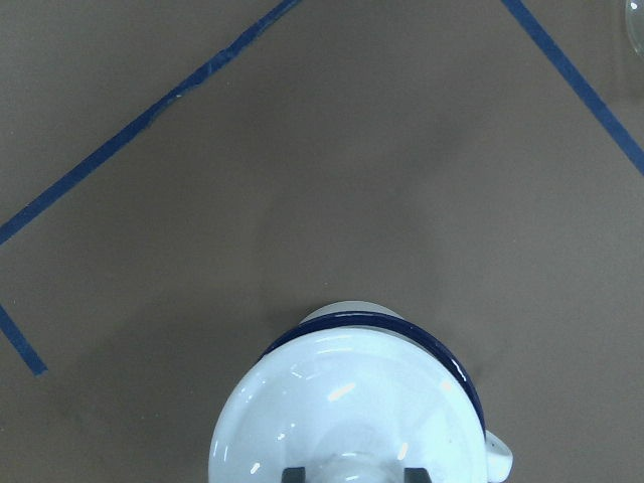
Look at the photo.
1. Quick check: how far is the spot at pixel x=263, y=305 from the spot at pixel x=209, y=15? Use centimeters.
19.3 centimeters or so.
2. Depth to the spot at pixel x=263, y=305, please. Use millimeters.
Maybe 304 millimeters.
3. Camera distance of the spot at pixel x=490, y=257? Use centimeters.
Around 29.8 centimeters.
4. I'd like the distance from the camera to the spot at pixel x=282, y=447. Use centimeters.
Estimated at 17.1 centimeters.
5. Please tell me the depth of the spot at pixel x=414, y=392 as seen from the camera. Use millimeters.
Depth: 171 millimeters.
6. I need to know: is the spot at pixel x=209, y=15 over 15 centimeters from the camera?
Yes.
